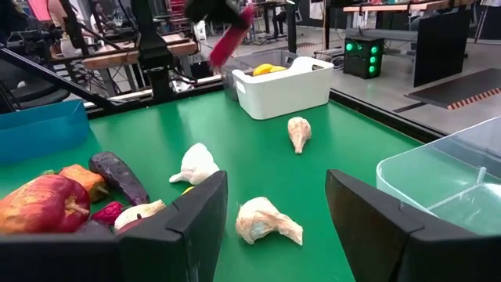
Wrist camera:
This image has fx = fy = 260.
**Measured from the camera, what are the coordinates of the dark purple toy eggplant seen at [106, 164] along x right, y down, z forward? Please use centimetres.**
-20.2, 3.6, 35.7

**Could you estimate the x, y, z coordinates of the garlic bulb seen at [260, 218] relative to the camera? I'd like them in centimetres, and the axes are x right, y down, z forward.**
1.0, 7.8, 24.9

